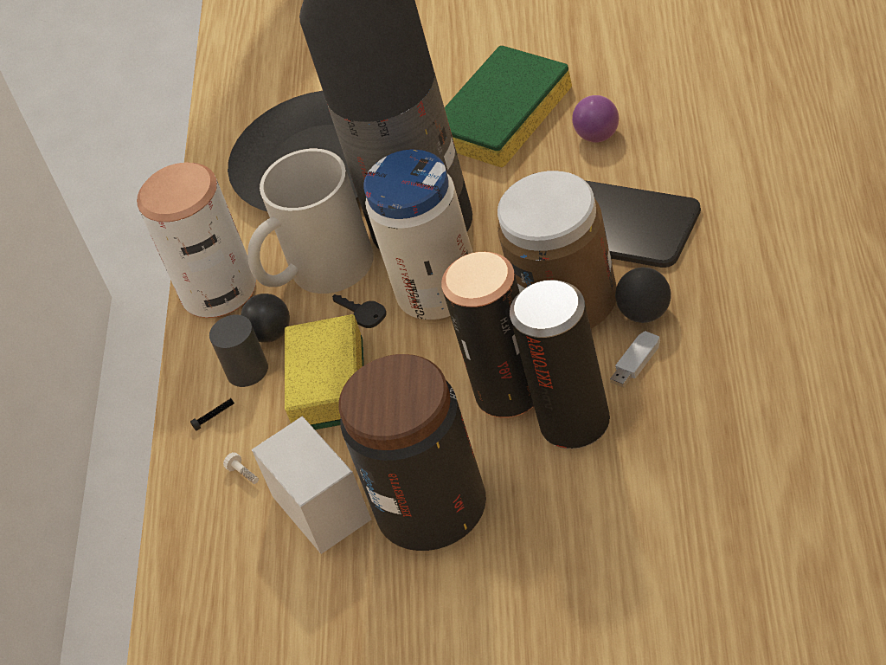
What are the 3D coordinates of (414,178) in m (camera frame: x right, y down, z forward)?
(-0.022, -0.117, 1.436)

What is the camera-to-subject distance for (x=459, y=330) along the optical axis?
136.7 cm

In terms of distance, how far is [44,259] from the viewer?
2.29 metres

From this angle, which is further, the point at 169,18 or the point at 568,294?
the point at 169,18

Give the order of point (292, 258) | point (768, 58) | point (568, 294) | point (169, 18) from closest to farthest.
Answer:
point (568, 294), point (292, 258), point (768, 58), point (169, 18)

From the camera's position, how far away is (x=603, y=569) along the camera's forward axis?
1.32 metres

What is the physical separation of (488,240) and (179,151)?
4.002ft

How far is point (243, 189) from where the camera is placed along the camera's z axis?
164.7cm

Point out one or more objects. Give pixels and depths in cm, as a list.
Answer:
- key (363, 312): 153.1 cm
- can (561, 364): 132.3 cm

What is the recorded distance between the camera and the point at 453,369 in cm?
147.5

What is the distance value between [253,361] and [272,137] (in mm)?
280

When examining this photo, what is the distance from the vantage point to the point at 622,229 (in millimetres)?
1527

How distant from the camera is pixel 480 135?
1611 mm

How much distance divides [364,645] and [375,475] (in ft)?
0.40

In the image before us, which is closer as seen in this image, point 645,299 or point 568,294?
point 568,294

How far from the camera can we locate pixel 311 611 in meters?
1.35

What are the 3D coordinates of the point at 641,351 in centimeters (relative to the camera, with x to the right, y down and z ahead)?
(15.1, 1.5, 143.7)

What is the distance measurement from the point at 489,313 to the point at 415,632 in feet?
0.75
